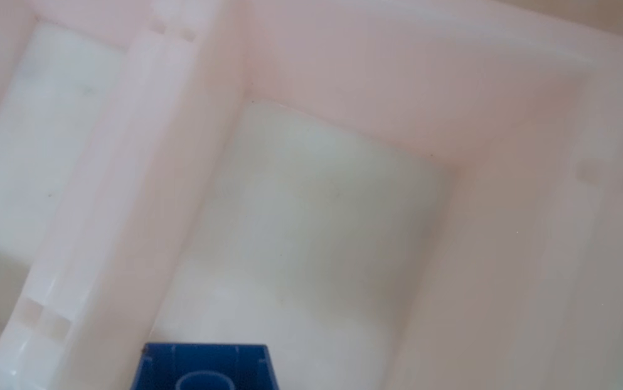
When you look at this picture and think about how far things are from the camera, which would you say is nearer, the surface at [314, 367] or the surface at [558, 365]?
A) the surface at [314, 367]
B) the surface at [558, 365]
B
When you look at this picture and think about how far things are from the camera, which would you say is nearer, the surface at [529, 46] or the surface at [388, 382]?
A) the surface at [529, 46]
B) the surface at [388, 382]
A
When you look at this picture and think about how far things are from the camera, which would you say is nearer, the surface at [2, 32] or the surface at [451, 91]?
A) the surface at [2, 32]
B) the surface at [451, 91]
B
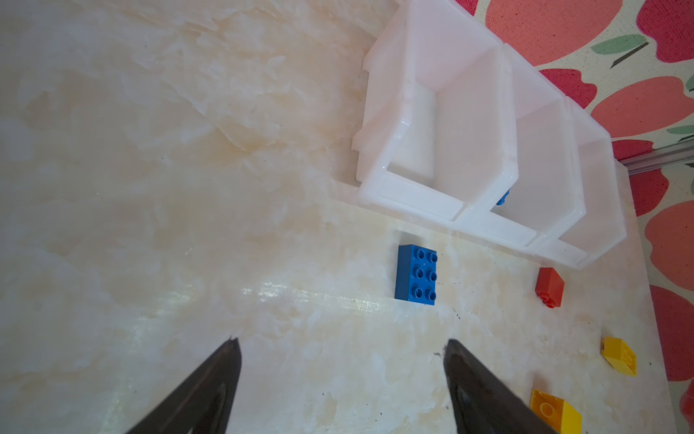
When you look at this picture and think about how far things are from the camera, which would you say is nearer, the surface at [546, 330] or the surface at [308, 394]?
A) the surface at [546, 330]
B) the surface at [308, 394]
B
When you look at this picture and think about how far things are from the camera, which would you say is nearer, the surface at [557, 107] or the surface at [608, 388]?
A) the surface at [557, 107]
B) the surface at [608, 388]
A
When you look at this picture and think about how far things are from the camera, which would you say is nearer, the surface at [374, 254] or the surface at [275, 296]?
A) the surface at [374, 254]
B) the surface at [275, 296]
B
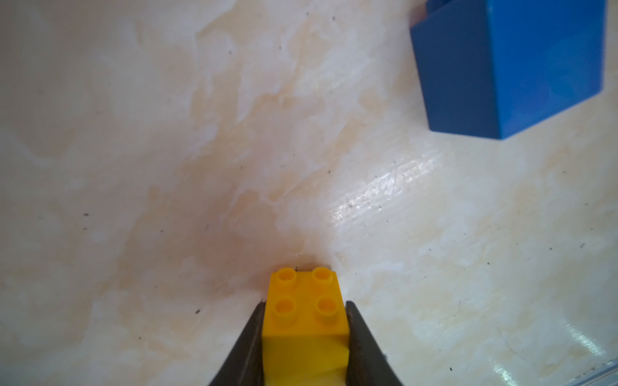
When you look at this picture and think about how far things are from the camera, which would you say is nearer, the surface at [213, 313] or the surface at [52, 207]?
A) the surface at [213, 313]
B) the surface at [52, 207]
B
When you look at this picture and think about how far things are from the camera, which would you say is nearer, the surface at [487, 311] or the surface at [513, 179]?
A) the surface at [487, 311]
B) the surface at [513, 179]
B
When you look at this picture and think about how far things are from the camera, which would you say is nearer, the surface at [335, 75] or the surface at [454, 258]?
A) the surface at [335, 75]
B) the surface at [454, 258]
A
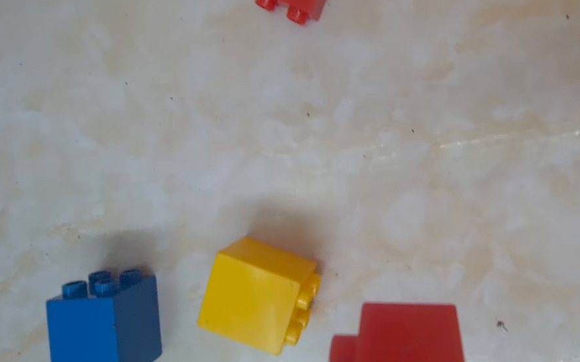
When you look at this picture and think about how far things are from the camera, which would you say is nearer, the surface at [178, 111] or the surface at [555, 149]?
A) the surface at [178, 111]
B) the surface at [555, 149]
B
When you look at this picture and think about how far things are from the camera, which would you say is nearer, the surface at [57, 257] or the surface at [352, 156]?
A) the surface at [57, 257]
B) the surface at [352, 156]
B
